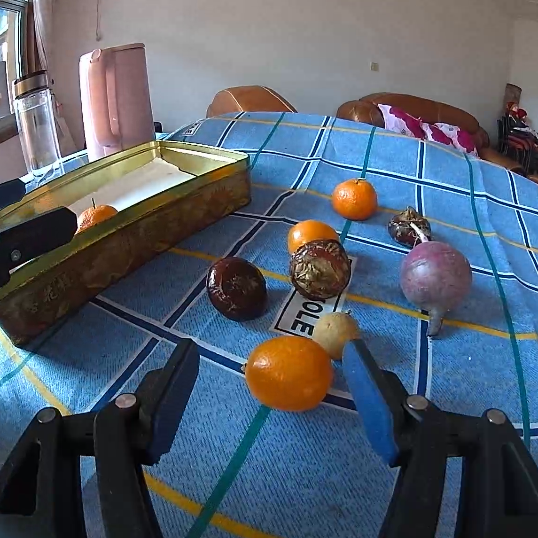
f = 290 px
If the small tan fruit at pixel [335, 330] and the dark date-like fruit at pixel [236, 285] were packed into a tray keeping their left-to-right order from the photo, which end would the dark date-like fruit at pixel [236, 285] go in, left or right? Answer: left
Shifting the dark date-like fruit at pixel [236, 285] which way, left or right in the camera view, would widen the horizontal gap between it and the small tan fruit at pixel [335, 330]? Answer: left
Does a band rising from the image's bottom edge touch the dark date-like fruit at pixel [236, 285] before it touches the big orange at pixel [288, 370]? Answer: no
